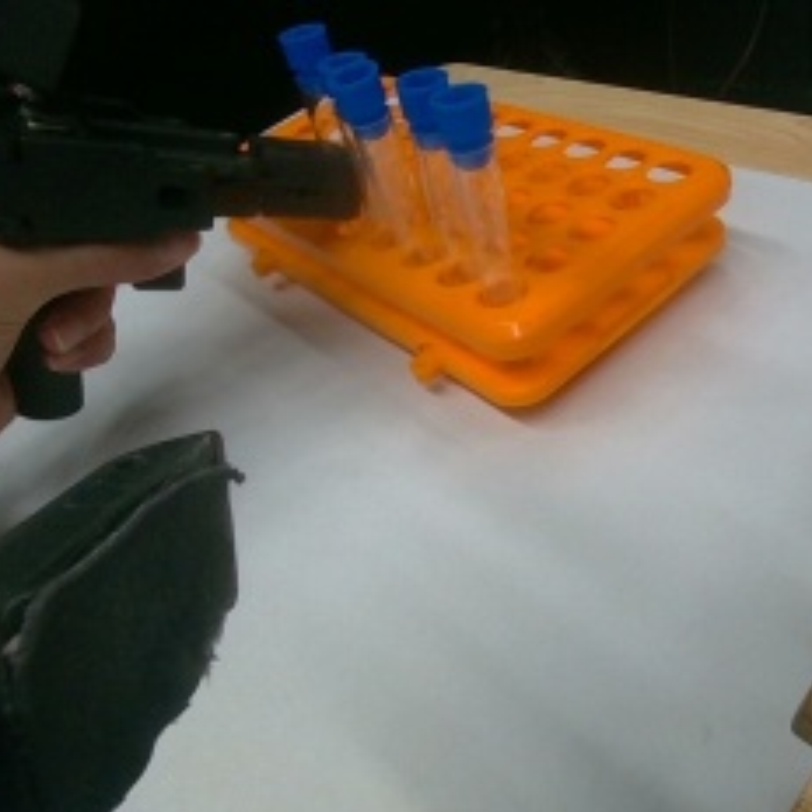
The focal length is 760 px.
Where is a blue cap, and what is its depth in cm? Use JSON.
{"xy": [460, 103], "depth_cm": 20.4}
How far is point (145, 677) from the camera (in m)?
0.07
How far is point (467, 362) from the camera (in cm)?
27.7
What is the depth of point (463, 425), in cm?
28.7
